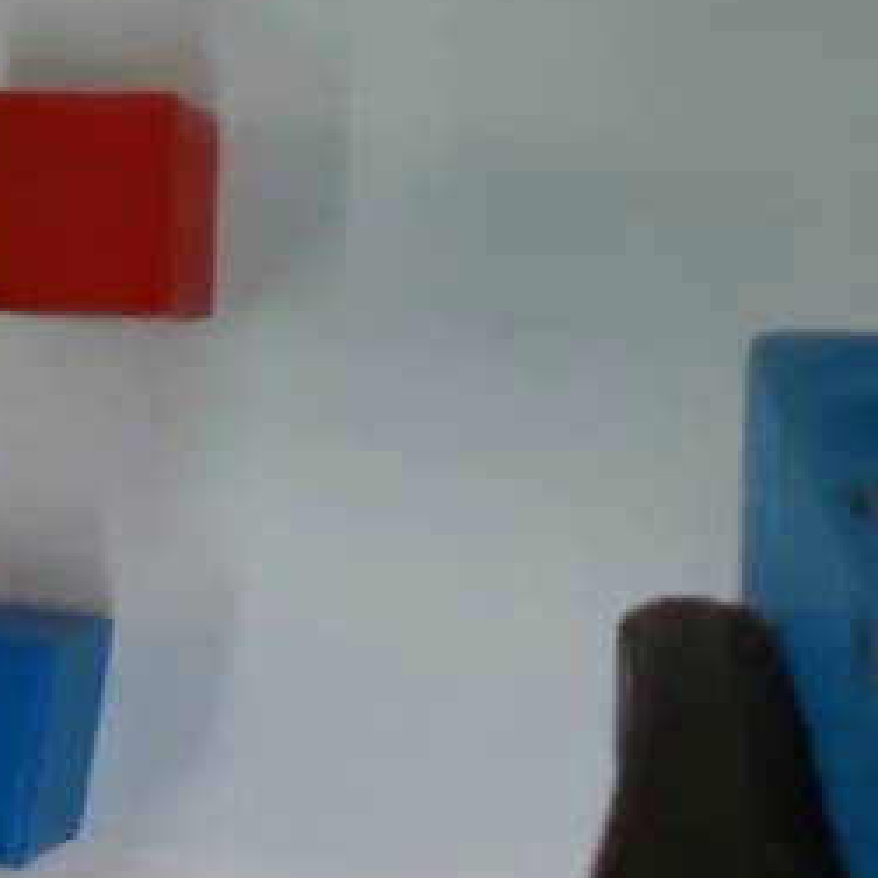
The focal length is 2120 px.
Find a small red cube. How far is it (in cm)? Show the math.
Location: (92, 201)
Edges: (89, 89), (89, 316)
Span in the image = 316 - 89 = 227 px
Real span ≈ 3.2 cm
Depth = focal length · real span / span in the image = 2120 · 3.2 / 227 = 29.9 cm
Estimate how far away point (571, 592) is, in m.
0.307
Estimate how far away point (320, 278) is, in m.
0.319
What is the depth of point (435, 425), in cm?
31.3
